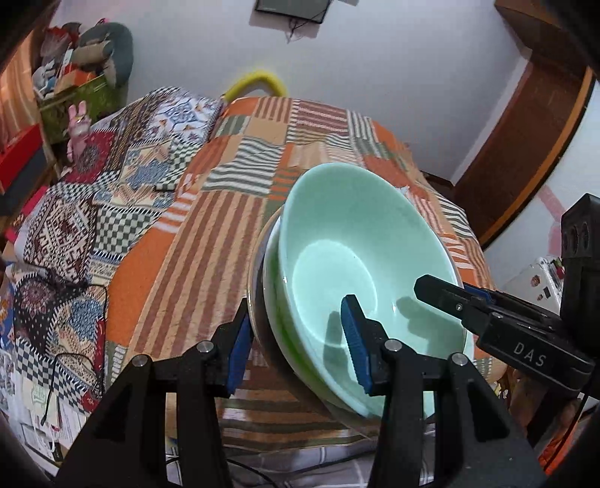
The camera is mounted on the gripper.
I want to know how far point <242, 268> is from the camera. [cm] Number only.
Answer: 28.8
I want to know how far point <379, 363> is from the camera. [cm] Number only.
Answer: 6.9
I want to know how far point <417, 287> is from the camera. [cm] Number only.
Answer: 14.2
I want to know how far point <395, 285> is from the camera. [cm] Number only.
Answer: 16.1
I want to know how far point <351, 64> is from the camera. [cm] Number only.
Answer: 114.2
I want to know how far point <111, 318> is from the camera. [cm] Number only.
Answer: 20.0
